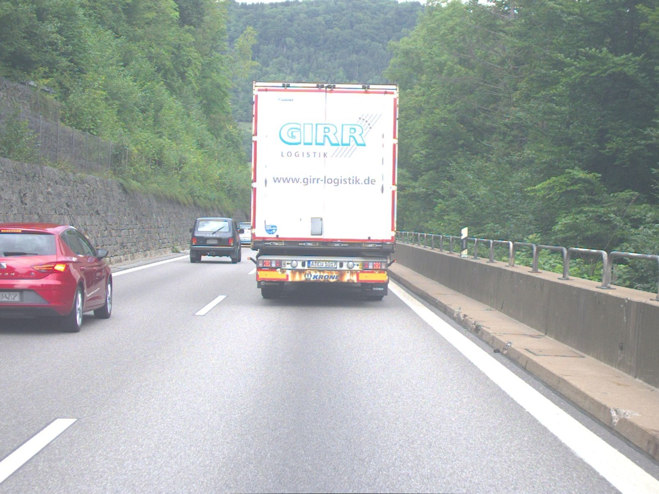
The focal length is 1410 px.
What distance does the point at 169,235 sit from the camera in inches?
2280

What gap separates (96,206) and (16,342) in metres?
24.8

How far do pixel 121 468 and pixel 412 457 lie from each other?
192 cm

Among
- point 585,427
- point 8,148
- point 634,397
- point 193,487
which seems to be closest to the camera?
point 193,487

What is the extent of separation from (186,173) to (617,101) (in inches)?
1194

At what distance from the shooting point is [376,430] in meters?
10.5

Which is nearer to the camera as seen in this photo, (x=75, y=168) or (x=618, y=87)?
(x=75, y=168)

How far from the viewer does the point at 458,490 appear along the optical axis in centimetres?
817

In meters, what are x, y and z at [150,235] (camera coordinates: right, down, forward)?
(-6.58, -0.43, 52.07)

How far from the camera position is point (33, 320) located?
56.2 feet

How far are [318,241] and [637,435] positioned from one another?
1446cm

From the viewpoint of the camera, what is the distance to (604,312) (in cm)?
1467

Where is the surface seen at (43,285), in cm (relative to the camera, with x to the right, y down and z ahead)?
(-345, 46, 1704)

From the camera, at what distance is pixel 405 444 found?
968 centimetres

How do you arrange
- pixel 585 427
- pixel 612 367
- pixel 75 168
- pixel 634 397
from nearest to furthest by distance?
pixel 585 427 < pixel 634 397 < pixel 612 367 < pixel 75 168

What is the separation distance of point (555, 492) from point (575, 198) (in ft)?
139

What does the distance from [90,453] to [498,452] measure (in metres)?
2.69

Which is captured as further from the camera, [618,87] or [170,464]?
[618,87]

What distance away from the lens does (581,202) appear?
166 feet

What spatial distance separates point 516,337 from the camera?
17.5m

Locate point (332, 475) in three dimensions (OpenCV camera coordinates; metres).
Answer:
(0.02, 1.38, 8.59)

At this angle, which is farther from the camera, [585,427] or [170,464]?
[585,427]

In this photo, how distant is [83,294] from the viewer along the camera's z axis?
18.1 m
